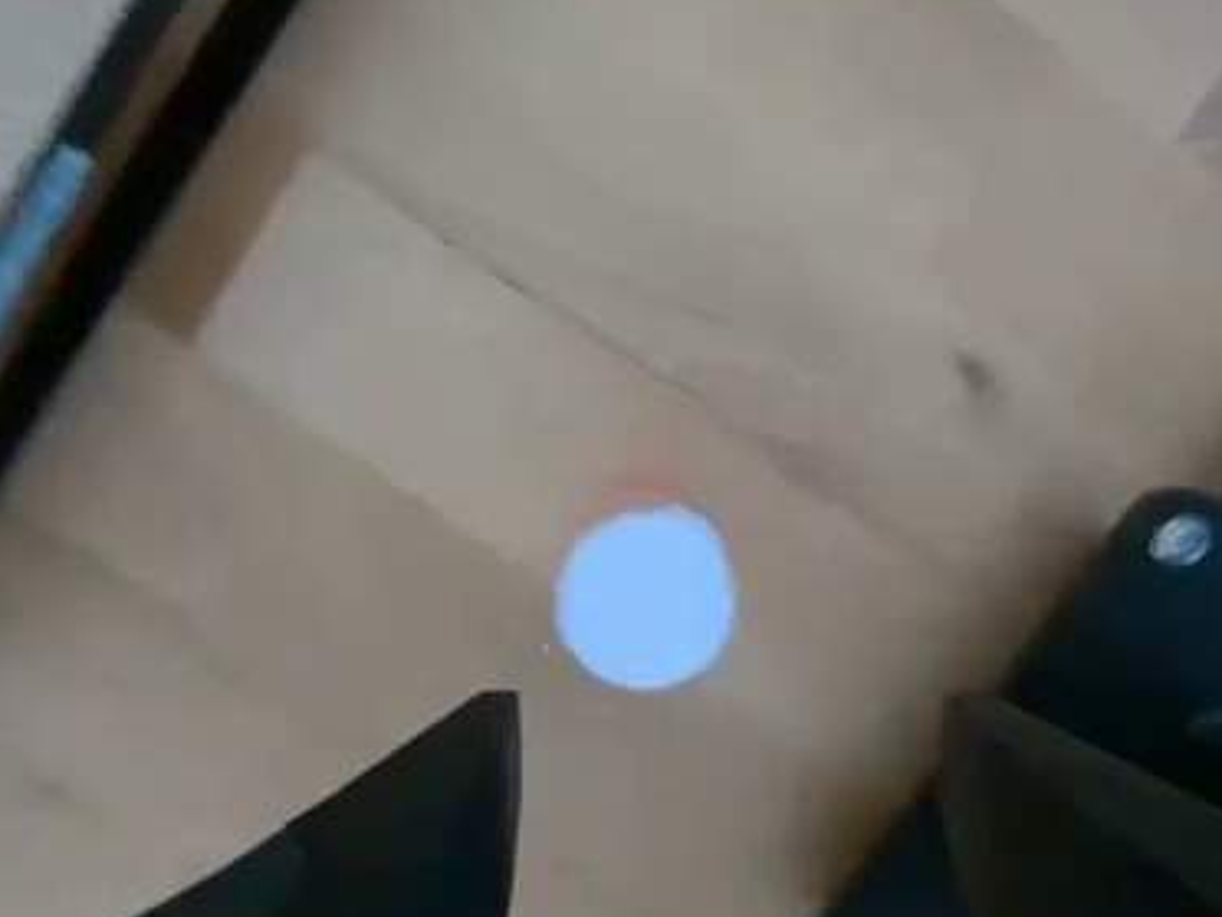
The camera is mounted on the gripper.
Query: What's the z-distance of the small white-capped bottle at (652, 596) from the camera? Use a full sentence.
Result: The range from the camera to the small white-capped bottle at (652, 596) is 15.9 cm.
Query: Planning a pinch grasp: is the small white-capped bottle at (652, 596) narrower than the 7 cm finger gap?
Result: yes
